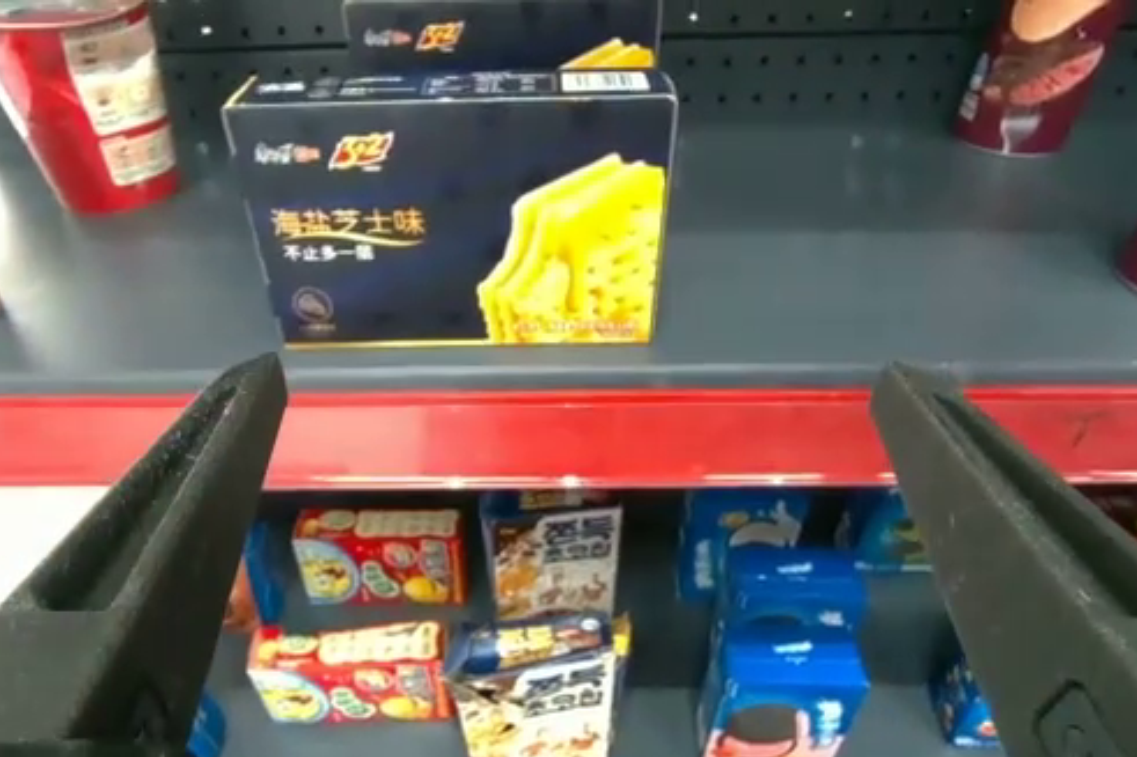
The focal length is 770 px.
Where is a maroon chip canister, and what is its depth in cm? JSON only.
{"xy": [1040, 59], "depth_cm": 44.2}
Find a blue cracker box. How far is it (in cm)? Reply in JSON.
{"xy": [459, 193], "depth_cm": 28.1}
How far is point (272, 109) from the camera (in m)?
0.265
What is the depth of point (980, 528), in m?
0.093
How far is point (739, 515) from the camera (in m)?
0.651
